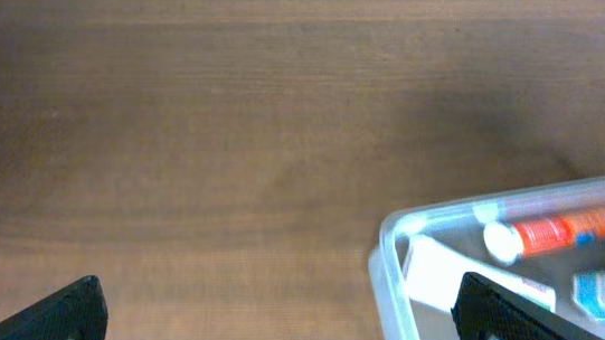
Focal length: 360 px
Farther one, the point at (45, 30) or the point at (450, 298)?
The point at (45, 30).
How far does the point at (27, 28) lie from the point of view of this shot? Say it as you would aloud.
Forty-three centimetres.
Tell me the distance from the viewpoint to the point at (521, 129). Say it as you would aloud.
Forty-one centimetres.
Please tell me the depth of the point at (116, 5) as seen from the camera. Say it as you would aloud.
Forty-five centimetres.
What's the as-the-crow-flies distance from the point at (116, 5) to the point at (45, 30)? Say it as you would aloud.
Nine centimetres.
